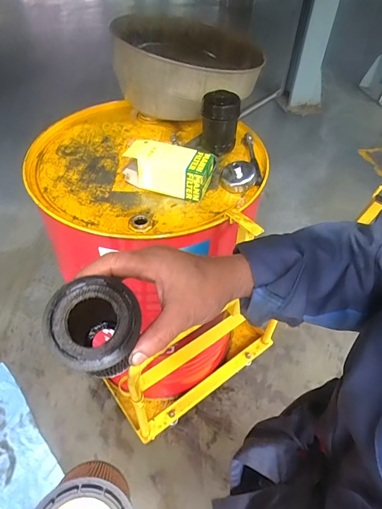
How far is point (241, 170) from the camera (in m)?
0.82
